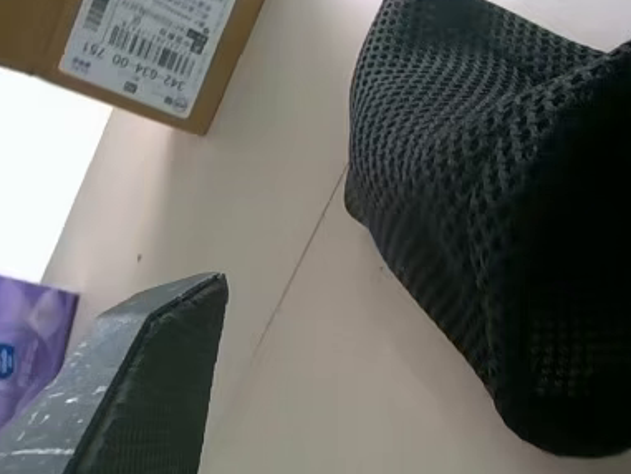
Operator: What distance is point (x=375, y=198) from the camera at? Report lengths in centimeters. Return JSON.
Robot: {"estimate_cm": 13.2}
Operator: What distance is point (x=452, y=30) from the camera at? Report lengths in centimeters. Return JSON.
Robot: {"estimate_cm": 15.1}
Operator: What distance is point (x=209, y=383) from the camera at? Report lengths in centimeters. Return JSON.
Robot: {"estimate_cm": 9.5}
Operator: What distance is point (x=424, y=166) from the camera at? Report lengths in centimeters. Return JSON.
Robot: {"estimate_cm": 10.7}
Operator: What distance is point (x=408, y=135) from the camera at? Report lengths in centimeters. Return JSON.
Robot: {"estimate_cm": 12.1}
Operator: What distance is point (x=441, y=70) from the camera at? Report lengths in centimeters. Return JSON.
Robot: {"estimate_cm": 13.7}
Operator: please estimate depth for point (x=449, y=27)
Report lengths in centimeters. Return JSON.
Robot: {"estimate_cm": 15.2}
